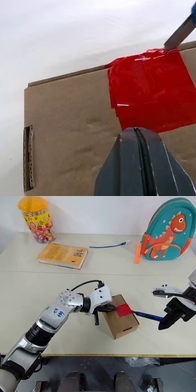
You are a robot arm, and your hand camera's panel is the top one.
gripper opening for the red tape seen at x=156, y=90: 0.052 meters.
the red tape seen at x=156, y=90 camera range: 0.126 meters.
